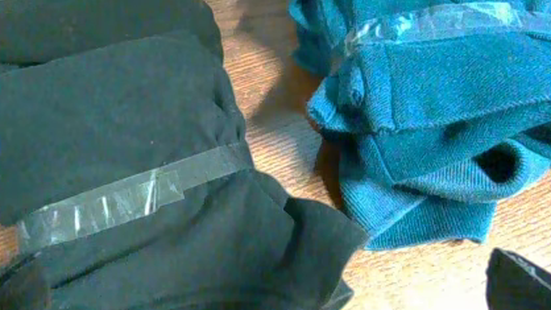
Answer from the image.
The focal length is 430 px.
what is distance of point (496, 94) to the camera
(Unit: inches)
~6.8 in.

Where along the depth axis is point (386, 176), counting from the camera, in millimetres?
~187 mm.

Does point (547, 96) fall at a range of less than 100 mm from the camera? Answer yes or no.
No.

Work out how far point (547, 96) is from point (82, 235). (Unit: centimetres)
~18.7 cm.

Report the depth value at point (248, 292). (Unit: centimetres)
~15.5 cm.

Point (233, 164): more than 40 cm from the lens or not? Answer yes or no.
No.

